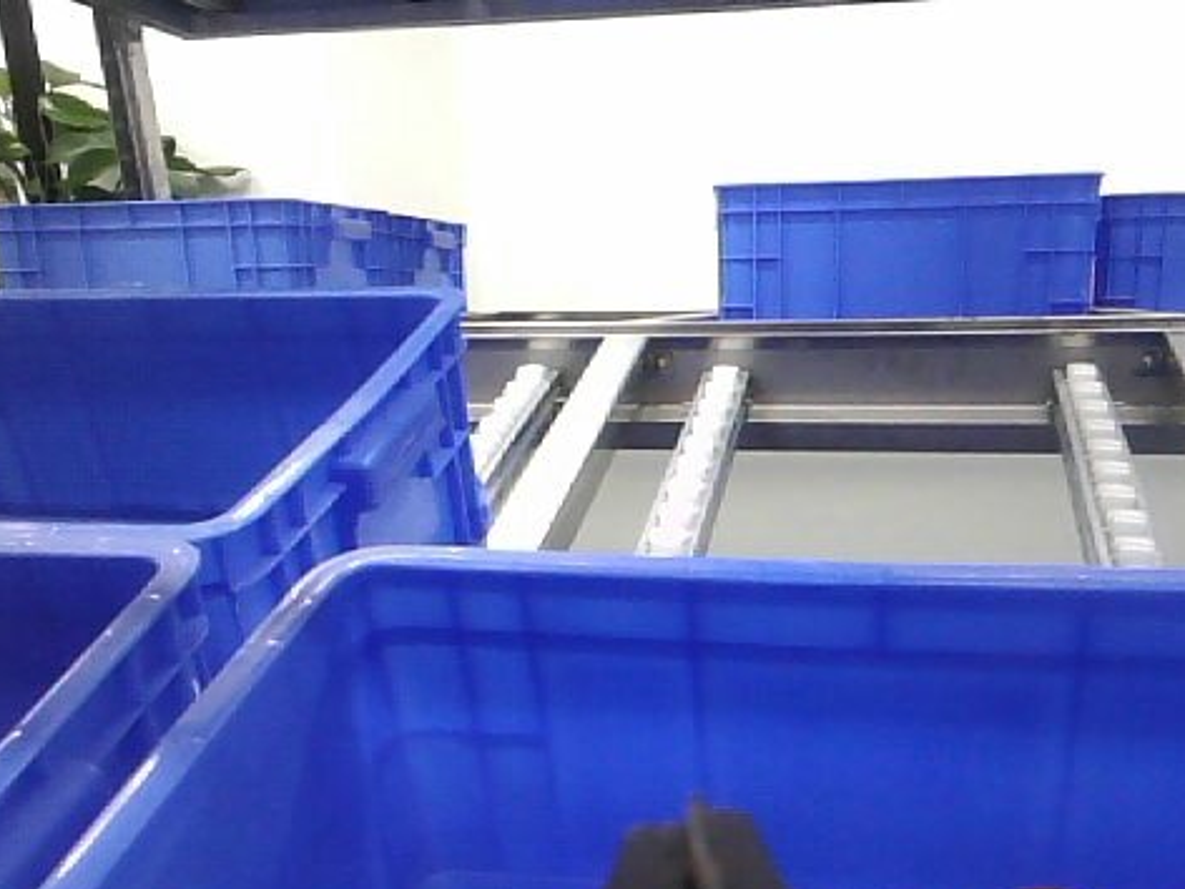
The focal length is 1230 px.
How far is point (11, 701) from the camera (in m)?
0.544
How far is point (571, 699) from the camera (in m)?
0.490
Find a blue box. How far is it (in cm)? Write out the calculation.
Location: (992, 244)
Edge pixels: (720, 253), (1094, 243)
Size in pixels = sqrt((1094 - 720)^2 + (253 - 243)^2) = 374 px
Physical size ≈ 43.3 cm
Depth = focal length * physical size / size in pixels = 1230 * 43.3 / 374 = 142.4 cm
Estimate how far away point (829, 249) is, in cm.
148.5
